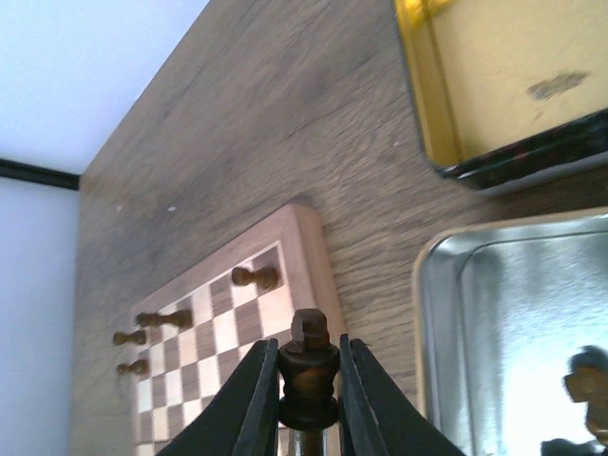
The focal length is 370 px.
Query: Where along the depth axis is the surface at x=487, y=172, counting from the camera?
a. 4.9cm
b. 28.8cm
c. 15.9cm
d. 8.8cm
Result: c
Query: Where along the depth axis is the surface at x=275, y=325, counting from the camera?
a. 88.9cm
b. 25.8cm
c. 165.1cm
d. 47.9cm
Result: b
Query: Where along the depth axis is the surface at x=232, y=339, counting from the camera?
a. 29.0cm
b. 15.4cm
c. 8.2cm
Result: a
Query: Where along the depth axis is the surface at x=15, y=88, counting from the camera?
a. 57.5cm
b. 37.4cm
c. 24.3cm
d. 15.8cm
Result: a
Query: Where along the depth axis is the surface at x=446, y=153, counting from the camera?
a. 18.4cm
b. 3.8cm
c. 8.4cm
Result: a
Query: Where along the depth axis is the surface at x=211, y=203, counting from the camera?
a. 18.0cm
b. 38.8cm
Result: b
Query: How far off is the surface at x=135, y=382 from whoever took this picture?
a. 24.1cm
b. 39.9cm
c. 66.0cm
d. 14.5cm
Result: b
